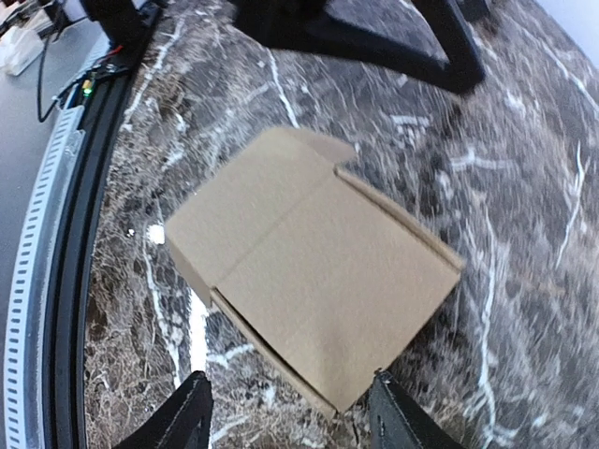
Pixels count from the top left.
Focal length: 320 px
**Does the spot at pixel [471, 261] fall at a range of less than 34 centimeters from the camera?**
Yes

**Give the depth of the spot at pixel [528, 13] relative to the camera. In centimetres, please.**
36.5 centimeters

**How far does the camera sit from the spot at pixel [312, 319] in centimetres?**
16.6 centimeters

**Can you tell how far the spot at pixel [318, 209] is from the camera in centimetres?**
19.1 centimeters

